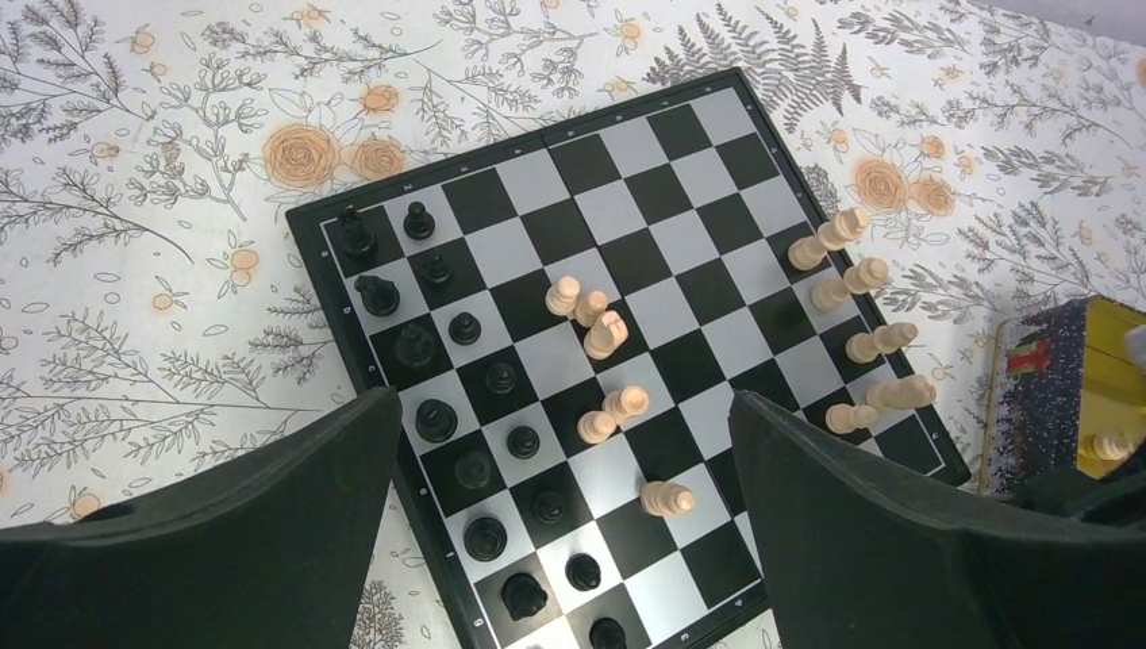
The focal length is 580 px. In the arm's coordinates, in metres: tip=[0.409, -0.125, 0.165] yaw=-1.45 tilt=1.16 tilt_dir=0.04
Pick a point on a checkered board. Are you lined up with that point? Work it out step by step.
Checkered board: at (646, 199)
Going straight down, the gripper lands at: (517, 447)
Offset right in the image ~ 0.068 m
Offset up in the image ~ 0.139 m
Image right, in the arm's axes = (cos(yaw), sin(yaw)) = (cos(-1.45), sin(-1.45)) = (0.121, -0.993)
Image up, in the arm's axes = (-sin(yaw), cos(yaw)) = (0.993, 0.121)
Move = offset right * image right + offset up * image up = 0.068 * (0.121, -0.993) + 0.139 * (0.993, 0.121) = (0.146, -0.051) m
Goal = tip + move = (0.409, -0.125) + (0.146, -0.051) = (0.555, -0.176) m
Distance to move = sqrt(0.146**2 + (-0.051)**2) = 0.155 m
Lined up (within 0.02 m)? 0.155 >= 0.02, so no
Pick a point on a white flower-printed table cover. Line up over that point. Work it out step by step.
White flower-printed table cover: at (196, 114)
Going straight down, the gripper lands at: (517, 447)
Offset right in the image ~ -0.177 m
Offset up in the image ~ 0.174 m
Image right, in the arm's axes = (cos(yaw), sin(yaw)) = (cos(-1.45), sin(-1.45)) = (0.121, -0.993)
Image up, in the arm's axes = (-sin(yaw), cos(yaw)) = (0.993, 0.121)
Move = offset right * image right + offset up * image up = -0.177 * (0.121, -0.993) + 0.174 * (0.993, 0.121) = (0.151, 0.197) m
Goal = tip + move = (0.409, -0.125) + (0.151, 0.197) = (0.560, 0.072) m
Distance to move = sqrt(0.151**2 + 0.197**2) = 0.248 m
Lined up before moving (within 0.02 m)? 0.248 >= 0.02, so no
